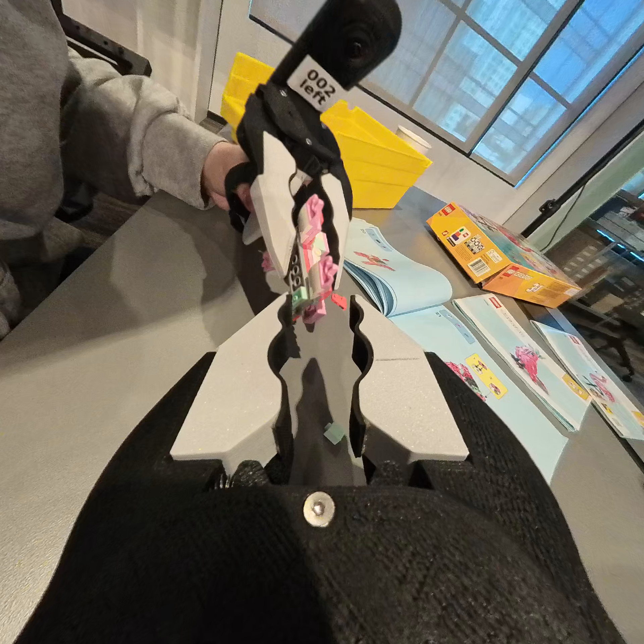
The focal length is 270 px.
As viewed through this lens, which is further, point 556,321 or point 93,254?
point 556,321

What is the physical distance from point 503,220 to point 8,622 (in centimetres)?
405.6

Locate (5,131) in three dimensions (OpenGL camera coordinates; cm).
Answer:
(-15.2, 9.1, -13.0)

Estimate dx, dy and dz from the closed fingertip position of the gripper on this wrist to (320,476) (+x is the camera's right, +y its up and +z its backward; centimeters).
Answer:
(-0.1, -10.3, -0.3)

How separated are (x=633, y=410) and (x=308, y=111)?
59.5cm

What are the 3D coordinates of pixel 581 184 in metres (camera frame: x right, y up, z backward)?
(0.726, 0.386, -0.757)

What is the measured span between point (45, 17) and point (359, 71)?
7.30 inches

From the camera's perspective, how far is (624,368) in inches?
114.78

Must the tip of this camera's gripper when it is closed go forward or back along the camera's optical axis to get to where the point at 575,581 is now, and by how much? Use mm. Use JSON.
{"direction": "back", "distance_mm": 109}

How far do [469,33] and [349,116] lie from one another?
8.996ft

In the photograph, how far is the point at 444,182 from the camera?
2878 mm

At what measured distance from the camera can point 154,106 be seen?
23.3cm

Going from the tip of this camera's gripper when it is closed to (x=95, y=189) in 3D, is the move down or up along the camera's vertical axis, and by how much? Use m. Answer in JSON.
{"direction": "up", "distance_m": 0.129}

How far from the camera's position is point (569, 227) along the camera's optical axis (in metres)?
2.873

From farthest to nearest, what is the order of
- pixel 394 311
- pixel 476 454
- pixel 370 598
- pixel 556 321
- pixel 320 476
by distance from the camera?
pixel 556 321, pixel 394 311, pixel 320 476, pixel 476 454, pixel 370 598

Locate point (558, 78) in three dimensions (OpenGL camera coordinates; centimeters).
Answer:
(208.7, 214.4, -238.3)

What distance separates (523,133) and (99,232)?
360.1 centimetres

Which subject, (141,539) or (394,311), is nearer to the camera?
(141,539)

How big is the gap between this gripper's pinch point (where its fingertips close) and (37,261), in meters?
0.199

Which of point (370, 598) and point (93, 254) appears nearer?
point (370, 598)

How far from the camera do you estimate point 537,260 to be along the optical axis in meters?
0.526

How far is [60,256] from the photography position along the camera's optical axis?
0.692ft

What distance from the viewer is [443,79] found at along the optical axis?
2360mm

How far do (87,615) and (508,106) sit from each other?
366.7 cm

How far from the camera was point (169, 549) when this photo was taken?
0.148 ft

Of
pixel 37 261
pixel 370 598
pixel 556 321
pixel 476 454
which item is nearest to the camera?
pixel 370 598

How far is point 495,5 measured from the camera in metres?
2.070
